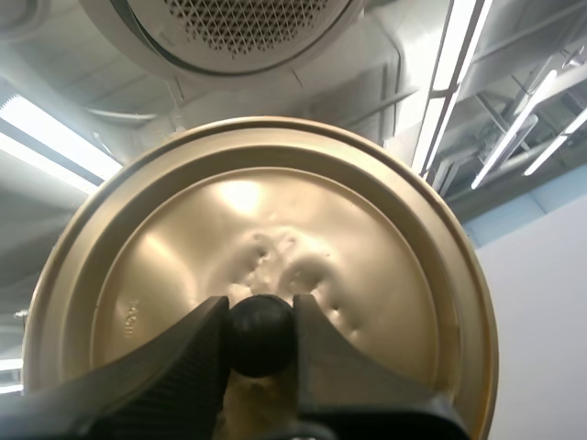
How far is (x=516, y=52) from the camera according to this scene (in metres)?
2.371

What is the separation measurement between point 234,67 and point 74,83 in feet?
3.708

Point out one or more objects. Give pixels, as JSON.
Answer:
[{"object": "gold lid", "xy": [267, 266]}]

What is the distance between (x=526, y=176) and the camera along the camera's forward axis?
17.661 feet

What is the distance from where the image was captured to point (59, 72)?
186.6cm

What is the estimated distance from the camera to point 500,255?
1.886ft

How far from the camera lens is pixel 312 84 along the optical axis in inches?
78.56

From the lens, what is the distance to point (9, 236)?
2155 millimetres

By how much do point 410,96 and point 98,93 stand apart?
1923 mm

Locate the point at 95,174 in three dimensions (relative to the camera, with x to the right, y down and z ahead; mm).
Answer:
(-953, -207, 1652)

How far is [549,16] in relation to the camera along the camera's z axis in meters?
2.161

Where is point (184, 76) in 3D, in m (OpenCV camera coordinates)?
(-0.433, -0.536, 1.333)

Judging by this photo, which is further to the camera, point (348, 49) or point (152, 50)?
point (348, 49)

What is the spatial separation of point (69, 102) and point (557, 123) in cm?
535.7

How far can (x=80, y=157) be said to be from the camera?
5.009ft

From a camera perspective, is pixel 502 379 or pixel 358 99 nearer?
pixel 502 379

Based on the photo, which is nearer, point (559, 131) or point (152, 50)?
point (152, 50)

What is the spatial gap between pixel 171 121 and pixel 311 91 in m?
0.866
